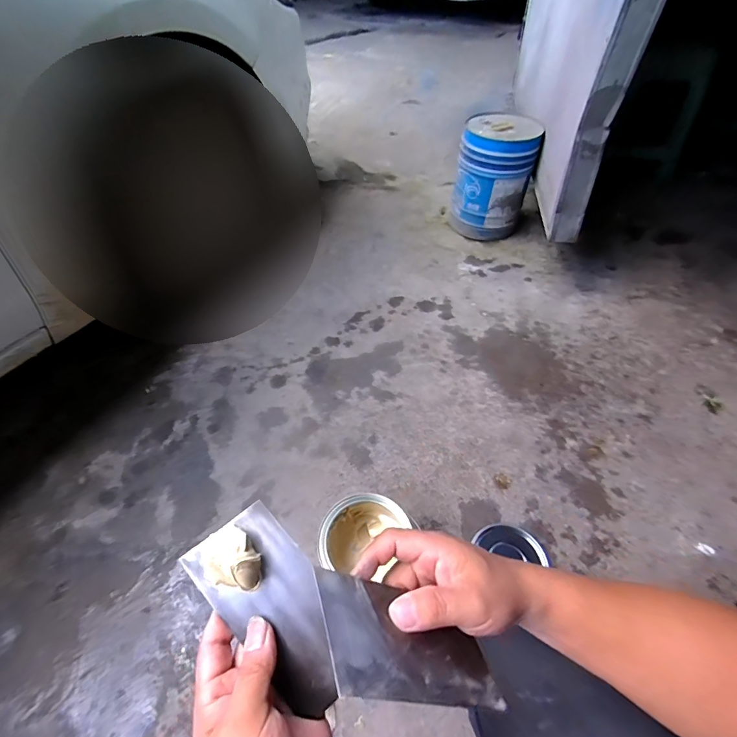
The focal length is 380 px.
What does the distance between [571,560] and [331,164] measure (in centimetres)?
202.3

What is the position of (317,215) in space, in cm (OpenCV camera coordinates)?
(-21.2, -63.0, 158.1)

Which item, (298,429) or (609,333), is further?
(609,333)

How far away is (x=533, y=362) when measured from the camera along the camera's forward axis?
1.112m

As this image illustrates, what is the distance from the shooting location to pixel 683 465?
0.910 meters

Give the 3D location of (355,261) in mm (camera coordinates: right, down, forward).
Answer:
(-46, -387, 1397)

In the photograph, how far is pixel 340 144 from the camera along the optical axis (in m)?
2.116

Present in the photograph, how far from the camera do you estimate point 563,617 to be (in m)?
0.293

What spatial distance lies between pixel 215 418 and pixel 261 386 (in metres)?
0.142

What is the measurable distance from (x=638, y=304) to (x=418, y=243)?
803 millimetres

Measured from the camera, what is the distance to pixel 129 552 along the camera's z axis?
2.570ft

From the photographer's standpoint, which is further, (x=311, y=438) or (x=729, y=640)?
(x=311, y=438)

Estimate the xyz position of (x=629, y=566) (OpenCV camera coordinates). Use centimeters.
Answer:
(51.8, 39.2, 76.2)

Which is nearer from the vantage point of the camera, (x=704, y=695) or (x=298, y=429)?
(x=704, y=695)

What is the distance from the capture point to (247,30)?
1183mm

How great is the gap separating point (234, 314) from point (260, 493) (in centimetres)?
85.3

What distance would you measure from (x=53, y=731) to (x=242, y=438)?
568 millimetres

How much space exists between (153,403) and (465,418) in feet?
2.716

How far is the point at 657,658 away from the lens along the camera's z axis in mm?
285

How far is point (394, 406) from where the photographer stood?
100.9 cm

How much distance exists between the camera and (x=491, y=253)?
4.826 feet

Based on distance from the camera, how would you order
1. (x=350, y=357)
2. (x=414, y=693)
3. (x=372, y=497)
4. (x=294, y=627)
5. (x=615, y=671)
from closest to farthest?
1. (x=414, y=693)
2. (x=294, y=627)
3. (x=615, y=671)
4. (x=372, y=497)
5. (x=350, y=357)

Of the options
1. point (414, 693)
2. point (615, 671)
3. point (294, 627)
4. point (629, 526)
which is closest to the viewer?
point (414, 693)
